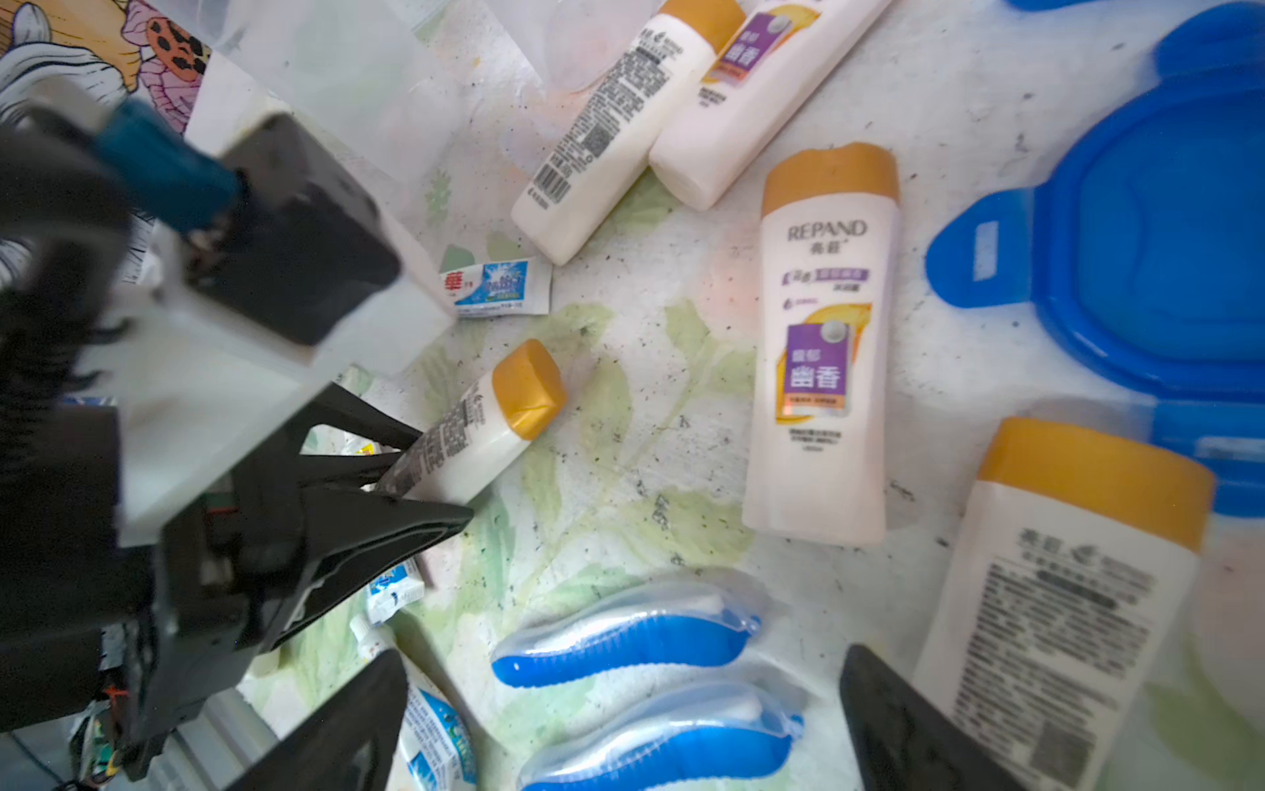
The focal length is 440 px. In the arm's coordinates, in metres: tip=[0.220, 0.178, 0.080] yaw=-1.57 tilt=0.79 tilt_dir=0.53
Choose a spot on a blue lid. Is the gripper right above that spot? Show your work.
Blue lid: at (1130, 245)
Spot straight below the gripper: (705, 610)
Error right in the image ≈ 0.118 m
Error up in the image ≈ 0.097 m
Image right, in the arm's axes = (cos(yaw), sin(yaw)) = (cos(-1.57), sin(-1.57)) = (0.001, -1.000)
Image up, in the arm's axes = (-sin(yaw), cos(yaw)) = (1.000, 0.001)
Move = error right * image right + error up * image up = 0.118 * (0.001, -1.000) + 0.097 * (1.000, 0.001) = (0.097, -0.118) m
Goal = tip + move = (0.220, 0.178) + (0.097, -0.118) = (0.317, 0.060) m
Distance to move = sqrt(0.097^2 + (-0.118)^2) = 0.153 m
Lined up (within 0.02 m)? 0.153 >= 0.02, so no
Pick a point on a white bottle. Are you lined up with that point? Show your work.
White bottle: at (792, 42)
Spot straight below the gripper: (705, 610)
Error right in the image ≈ 0.040 m
Error up in the image ≈ 0.181 m
Image right, in the arm's axes = (cos(yaw), sin(yaw)) = (cos(-1.57), sin(-1.57)) = (0.001, -1.000)
Image up, in the arm's axes = (-sin(yaw), cos(yaw)) = (1.000, 0.001)
Move = error right * image right + error up * image up = 0.040 * (0.001, -1.000) + 0.181 * (1.000, 0.001) = (0.181, -0.040) m
Goal = tip + move = (0.220, 0.178) + (0.181, -0.040) = (0.401, 0.138) m
Distance to move = sqrt(0.181^2 + (-0.040)^2) = 0.185 m
Lined up (within 0.02 m)? 0.185 >= 0.02, so no
